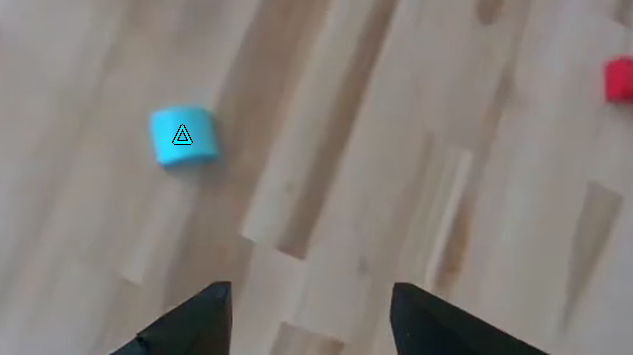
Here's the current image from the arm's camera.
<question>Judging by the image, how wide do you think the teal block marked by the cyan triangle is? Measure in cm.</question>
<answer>3.9 cm</answer>
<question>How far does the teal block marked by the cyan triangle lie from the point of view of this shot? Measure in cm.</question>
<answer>25.8 cm</answer>
